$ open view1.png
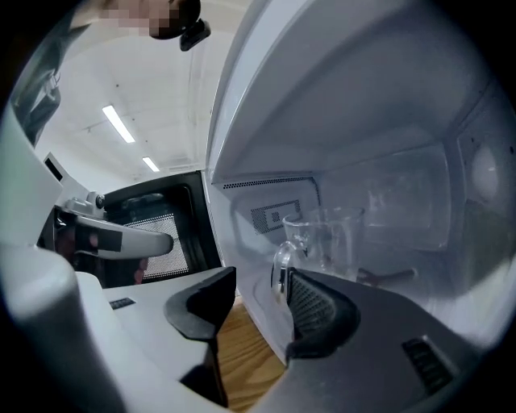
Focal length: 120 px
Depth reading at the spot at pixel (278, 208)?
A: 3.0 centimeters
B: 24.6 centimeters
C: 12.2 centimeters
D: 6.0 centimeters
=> B
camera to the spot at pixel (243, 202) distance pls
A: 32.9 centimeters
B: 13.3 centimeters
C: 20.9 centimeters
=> C
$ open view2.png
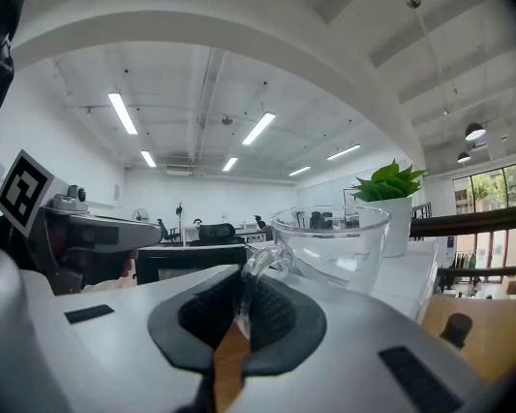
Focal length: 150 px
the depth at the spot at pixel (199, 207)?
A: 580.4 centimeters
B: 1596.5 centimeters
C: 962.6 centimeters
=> A
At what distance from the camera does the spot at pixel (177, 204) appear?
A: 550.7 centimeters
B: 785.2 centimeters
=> A
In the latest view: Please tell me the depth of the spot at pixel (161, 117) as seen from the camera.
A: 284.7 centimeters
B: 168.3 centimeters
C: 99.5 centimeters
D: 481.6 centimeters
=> A
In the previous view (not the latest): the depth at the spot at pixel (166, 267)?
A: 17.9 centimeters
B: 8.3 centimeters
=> A
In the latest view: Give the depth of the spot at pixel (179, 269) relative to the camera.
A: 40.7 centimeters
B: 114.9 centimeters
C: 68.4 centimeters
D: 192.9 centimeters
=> A
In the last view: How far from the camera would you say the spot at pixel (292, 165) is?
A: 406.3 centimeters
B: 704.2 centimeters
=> B
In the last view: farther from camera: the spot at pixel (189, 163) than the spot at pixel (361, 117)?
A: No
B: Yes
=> B
